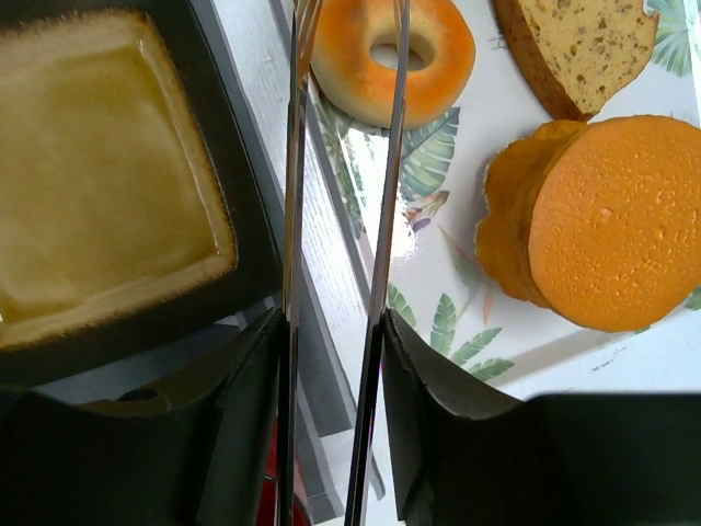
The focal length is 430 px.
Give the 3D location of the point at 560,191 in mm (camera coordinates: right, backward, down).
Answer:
(105, -215, -39)

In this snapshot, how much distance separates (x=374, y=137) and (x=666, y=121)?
157 mm

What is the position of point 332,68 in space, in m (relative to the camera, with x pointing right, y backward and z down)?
(-0.010, -0.236, -0.111)

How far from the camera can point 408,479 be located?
0.082m

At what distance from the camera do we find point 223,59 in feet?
0.810

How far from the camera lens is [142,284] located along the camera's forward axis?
25.6 cm

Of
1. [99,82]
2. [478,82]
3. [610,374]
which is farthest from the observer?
[610,374]

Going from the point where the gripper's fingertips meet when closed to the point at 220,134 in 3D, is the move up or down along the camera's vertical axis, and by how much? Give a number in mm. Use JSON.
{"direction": "up", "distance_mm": 93}

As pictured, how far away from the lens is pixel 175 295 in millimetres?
253

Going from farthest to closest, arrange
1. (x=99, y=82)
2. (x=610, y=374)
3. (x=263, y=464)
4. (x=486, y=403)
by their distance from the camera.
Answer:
(x=610, y=374) > (x=99, y=82) > (x=263, y=464) > (x=486, y=403)

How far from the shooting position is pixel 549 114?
0.293m

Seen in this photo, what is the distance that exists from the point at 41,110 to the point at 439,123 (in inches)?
9.27

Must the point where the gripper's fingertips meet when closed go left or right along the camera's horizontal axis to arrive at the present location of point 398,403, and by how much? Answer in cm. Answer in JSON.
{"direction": "right", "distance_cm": 1.7}

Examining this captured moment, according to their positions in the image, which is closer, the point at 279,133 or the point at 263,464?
the point at 263,464

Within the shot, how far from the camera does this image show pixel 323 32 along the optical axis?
232 mm

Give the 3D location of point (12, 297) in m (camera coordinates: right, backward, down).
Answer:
(-0.196, -0.246, 0.016)

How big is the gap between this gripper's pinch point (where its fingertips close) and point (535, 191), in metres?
0.133

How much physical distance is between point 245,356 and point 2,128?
0.776 feet

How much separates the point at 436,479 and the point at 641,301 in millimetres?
221

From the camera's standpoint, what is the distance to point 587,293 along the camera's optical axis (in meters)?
0.226

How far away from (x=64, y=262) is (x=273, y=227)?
12.4 centimetres

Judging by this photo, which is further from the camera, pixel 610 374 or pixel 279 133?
pixel 610 374

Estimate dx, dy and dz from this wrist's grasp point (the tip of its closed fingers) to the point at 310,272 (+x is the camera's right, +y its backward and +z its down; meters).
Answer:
(-0.020, -0.135, -0.015)

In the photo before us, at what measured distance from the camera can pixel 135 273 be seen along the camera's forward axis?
256 mm

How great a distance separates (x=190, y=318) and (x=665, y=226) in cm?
26.6

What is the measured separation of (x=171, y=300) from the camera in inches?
9.91

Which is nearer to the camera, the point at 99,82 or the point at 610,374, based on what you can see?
the point at 99,82
